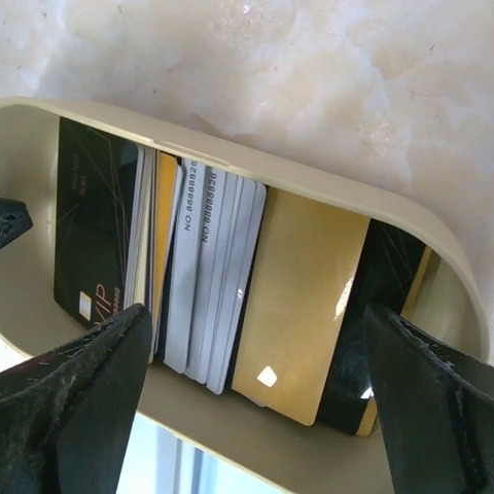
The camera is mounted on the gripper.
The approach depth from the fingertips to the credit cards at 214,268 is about 1.6 centimeters.
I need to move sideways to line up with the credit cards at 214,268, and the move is 1.5 centimeters to the left.
